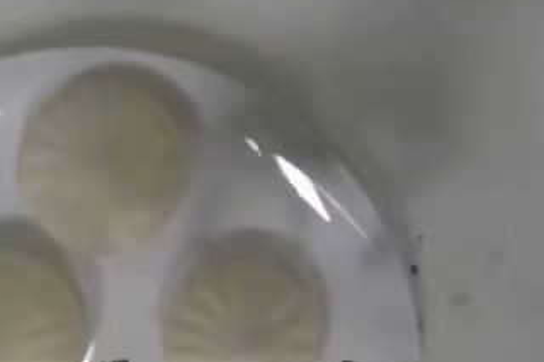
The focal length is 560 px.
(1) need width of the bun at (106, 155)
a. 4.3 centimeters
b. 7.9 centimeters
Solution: b
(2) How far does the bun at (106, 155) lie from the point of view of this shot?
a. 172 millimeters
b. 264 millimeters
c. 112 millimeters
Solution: b
